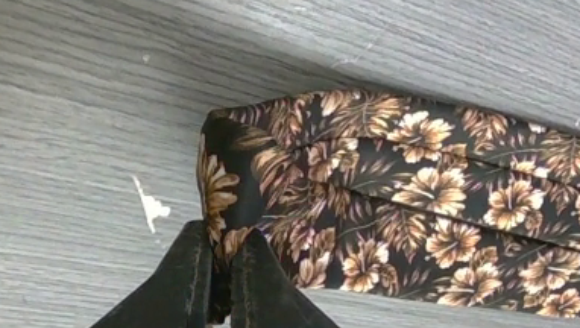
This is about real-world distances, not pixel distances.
Let me check the distance from pixel x=189, y=186 to pixel x=307, y=217. A rough figure will do.
=> 41mm
Camera distance of pixel x=462, y=278? A rough figure will do.
=> 274mm
Need depth of pixel x=189, y=186 from the camera. A rough figure will do.
=> 217mm
Are the camera and pixel x=255, y=295 separated by more than 50mm? (Y/N)
=> Y
Depth of pixel x=354, y=281 from the viewer? A rough figure will do.
=> 246mm
Along the viewing direction, how far away is pixel x=442, y=64? A rough figure will do.
=> 228mm
What's the z-distance of pixel x=359, y=227 from the camera? A rough figure will do.
=> 240mm
